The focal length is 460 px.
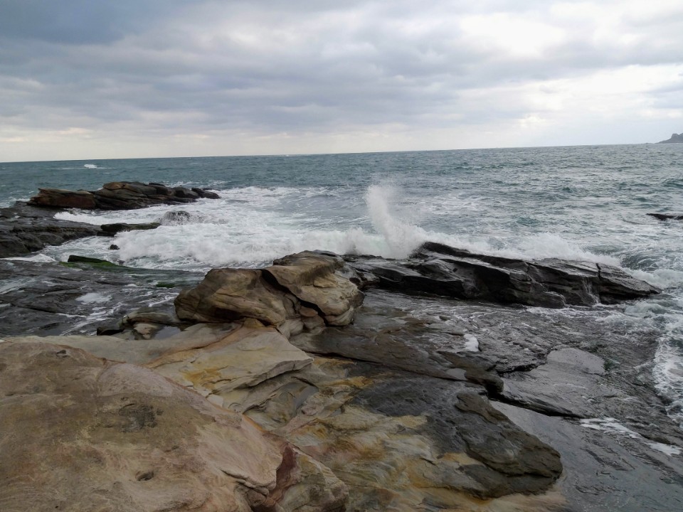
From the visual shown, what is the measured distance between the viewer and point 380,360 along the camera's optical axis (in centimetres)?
592

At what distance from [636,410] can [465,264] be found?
192 inches

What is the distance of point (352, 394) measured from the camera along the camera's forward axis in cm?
497

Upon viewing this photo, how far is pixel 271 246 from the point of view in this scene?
13859 millimetres

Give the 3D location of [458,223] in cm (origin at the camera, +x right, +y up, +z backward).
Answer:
(469, 130, -1828)

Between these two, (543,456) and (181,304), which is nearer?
(543,456)

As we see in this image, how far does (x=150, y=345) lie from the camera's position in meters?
5.38

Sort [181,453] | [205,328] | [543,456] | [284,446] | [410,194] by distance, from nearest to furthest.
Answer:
1. [181,453]
2. [284,446]
3. [543,456]
4. [205,328]
5. [410,194]

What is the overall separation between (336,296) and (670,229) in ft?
45.7

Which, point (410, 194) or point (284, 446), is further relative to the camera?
point (410, 194)

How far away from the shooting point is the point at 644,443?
4.59 metres

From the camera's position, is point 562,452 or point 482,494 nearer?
point 482,494

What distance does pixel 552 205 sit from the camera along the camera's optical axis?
21.9 metres

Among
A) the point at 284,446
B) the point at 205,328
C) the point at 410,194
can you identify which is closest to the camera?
the point at 284,446

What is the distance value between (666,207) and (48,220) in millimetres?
25887

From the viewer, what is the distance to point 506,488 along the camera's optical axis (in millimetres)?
3734

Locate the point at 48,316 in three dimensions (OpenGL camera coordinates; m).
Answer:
(-4.97, -1.02, -7.73)

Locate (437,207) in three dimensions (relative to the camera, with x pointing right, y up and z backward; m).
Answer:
(4.74, 2.42, -22.62)

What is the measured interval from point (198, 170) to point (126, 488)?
71.6 metres

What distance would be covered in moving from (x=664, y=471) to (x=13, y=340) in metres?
5.89

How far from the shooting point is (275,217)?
21297 mm

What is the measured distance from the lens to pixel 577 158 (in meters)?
63.1

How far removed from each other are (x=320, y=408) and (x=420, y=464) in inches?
47.3
